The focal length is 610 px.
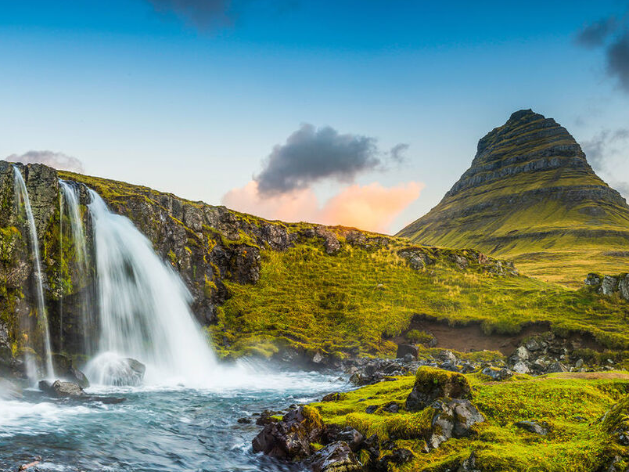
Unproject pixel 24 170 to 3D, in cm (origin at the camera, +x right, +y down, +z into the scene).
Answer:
(-1920, -441, 4453)

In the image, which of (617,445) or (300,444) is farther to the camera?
(300,444)

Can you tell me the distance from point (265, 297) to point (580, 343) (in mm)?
31338

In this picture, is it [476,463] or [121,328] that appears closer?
[476,463]

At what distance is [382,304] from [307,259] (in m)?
14.7

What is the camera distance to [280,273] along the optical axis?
230ft

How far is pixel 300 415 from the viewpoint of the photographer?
21705mm

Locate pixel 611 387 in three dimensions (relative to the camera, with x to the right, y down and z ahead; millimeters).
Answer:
(12455, 6372, 24028)

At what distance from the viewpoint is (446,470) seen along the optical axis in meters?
17.4

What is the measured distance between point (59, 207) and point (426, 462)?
117 feet

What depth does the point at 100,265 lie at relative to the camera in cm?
4783

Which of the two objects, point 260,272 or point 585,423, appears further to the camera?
point 260,272

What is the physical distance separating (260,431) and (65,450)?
240 inches

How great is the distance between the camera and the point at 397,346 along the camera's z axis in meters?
52.8

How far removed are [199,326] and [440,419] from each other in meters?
36.5

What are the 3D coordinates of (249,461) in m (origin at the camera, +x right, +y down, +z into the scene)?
(-1.95, 7.27, 20.08)

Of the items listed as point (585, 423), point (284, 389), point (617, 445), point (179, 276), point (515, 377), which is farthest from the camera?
point (179, 276)

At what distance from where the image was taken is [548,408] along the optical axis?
21.5m

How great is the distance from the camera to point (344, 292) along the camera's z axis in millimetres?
66237

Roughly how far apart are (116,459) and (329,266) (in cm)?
5440

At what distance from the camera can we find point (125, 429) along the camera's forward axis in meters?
24.8

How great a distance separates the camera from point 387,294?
6614 cm

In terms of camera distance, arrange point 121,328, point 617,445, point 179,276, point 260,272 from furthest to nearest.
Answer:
point 260,272 > point 179,276 > point 121,328 > point 617,445
